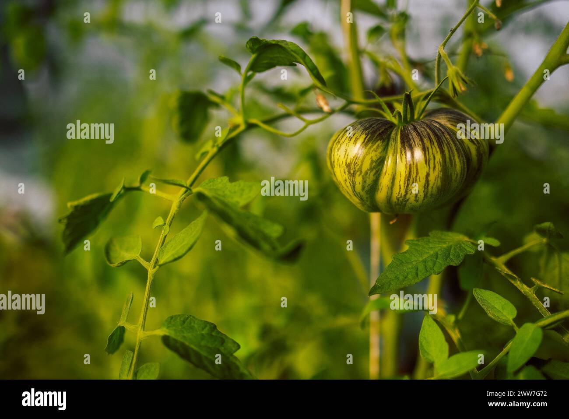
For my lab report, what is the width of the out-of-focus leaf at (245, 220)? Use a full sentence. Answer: The out-of-focus leaf at (245, 220) has a width of 0.027 m.
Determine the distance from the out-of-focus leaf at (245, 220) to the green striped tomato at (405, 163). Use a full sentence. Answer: The distance from the out-of-focus leaf at (245, 220) to the green striped tomato at (405, 163) is 0.081 m.
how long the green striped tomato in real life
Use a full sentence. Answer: Judging from the image, the green striped tomato is about 0.074 m long.
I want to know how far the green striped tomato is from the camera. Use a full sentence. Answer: The green striped tomato lies at roughly 0.267 m from the camera.
